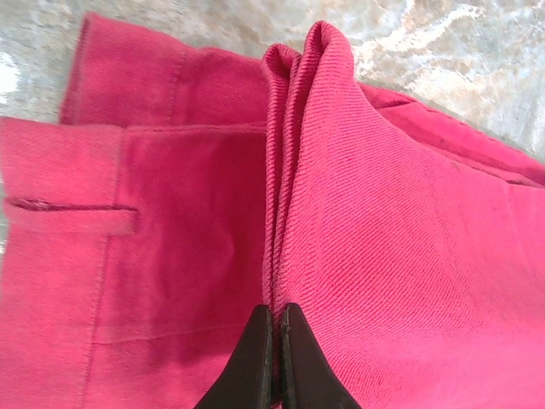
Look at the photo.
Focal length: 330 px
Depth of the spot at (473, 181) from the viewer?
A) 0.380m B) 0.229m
B) 0.229m
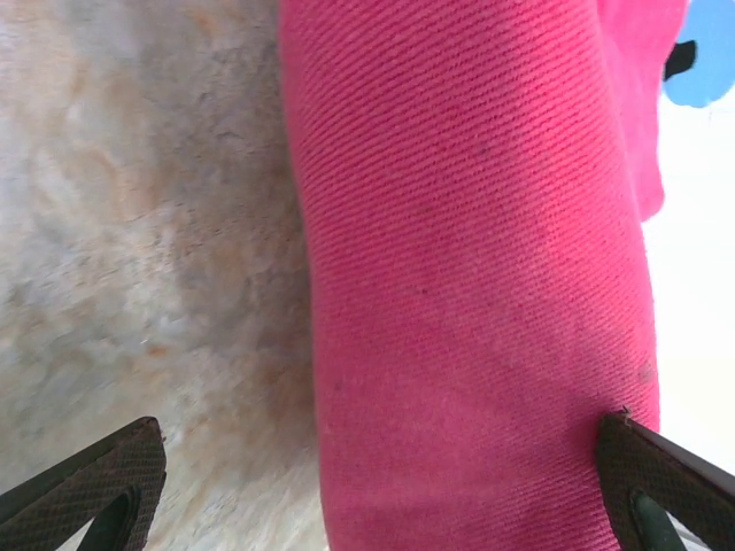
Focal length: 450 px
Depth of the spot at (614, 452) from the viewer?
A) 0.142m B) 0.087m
B) 0.087m
